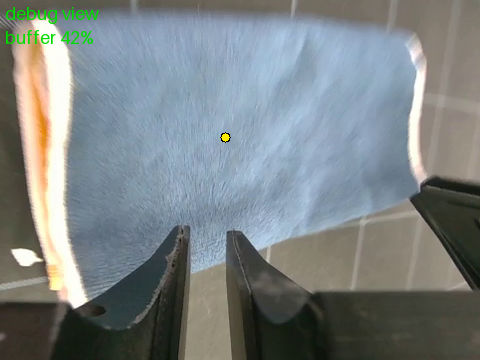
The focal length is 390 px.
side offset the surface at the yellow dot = 1 centimeter right
